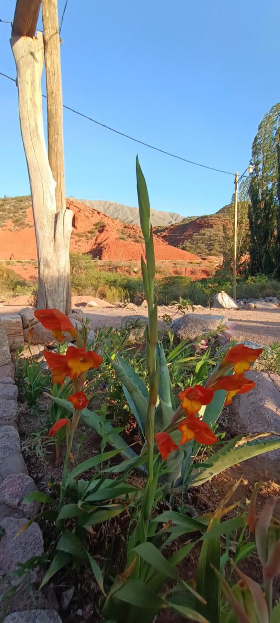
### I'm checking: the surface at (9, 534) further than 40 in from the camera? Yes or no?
Yes

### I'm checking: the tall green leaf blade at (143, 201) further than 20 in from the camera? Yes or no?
Yes

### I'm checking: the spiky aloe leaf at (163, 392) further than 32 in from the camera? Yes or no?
Yes

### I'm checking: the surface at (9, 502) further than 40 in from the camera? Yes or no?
Yes

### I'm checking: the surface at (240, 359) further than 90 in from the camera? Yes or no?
No

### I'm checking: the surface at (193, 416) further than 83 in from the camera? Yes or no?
No

